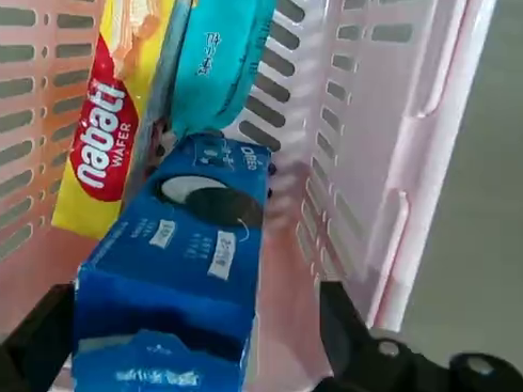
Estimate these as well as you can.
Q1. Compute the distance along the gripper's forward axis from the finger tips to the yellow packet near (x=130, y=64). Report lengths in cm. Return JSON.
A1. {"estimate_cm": 4.9}

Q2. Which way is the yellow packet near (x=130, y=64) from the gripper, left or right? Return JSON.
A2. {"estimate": "left"}

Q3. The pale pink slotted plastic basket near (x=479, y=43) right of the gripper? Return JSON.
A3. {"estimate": true}

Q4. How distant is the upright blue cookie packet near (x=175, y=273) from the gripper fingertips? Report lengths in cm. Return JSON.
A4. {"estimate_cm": 2.2}

